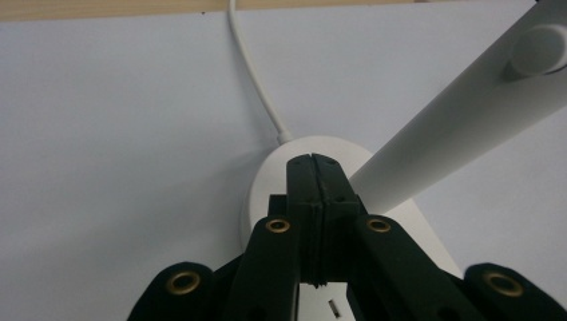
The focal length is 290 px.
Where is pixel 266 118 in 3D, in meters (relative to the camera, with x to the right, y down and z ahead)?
(-0.012, -0.031, 0.211)

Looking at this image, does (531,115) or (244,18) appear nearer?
(531,115)

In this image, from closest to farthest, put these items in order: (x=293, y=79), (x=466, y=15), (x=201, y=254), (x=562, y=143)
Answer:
1. (x=201, y=254)
2. (x=293, y=79)
3. (x=562, y=143)
4. (x=466, y=15)

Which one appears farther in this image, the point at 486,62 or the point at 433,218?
the point at 433,218

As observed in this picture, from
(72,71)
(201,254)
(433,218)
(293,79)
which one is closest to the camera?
(201,254)

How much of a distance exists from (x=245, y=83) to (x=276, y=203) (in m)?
0.154

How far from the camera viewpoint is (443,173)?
0.314ft

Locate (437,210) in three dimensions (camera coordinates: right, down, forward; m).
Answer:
(0.115, 0.037, 0.216)

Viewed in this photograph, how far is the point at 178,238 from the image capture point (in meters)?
0.156

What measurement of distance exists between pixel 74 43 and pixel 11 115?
66 millimetres

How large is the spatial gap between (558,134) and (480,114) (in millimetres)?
340

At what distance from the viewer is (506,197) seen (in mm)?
242

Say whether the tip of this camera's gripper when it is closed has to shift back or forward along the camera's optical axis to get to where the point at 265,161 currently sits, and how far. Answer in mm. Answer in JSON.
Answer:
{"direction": "forward", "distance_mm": 45}

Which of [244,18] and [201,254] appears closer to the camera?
[201,254]

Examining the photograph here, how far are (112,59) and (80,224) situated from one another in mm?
116

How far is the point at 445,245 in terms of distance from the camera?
203mm

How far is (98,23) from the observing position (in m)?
0.212

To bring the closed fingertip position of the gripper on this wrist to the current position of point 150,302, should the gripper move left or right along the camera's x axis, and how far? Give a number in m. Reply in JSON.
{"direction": "left", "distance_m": 0.033}

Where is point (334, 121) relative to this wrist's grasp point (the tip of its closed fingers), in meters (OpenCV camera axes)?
(0.031, -0.039, 0.116)

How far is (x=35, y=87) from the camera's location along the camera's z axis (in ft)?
0.575

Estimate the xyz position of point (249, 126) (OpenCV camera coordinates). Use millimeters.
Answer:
(-24, -24, 203)

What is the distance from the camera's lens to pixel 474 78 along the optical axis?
0.237 ft

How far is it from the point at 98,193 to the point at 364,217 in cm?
14.6

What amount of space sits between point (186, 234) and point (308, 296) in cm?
7.3

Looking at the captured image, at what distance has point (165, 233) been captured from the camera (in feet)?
0.512

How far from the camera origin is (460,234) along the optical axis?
21.1cm

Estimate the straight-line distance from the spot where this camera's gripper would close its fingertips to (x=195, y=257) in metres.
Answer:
0.082
